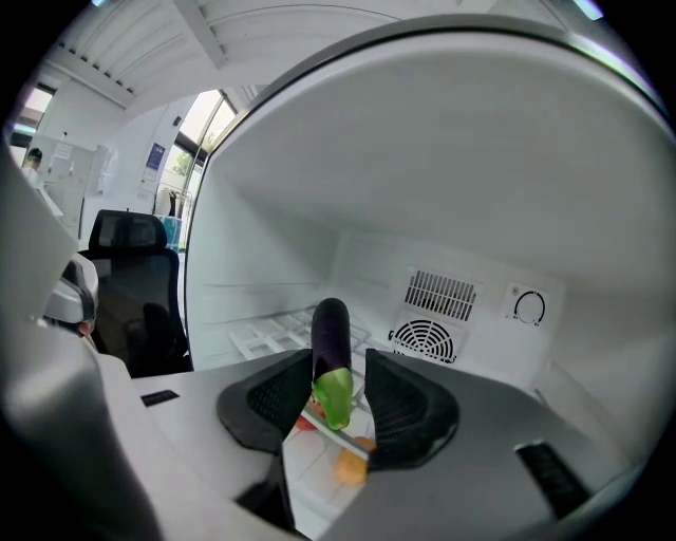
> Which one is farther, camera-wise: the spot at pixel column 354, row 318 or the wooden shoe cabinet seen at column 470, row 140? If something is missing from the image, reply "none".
none
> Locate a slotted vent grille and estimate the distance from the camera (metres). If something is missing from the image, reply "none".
column 427, row 338, 0.185 m
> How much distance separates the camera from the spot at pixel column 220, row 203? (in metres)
0.114 m
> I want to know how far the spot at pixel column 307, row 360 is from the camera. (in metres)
0.091 m
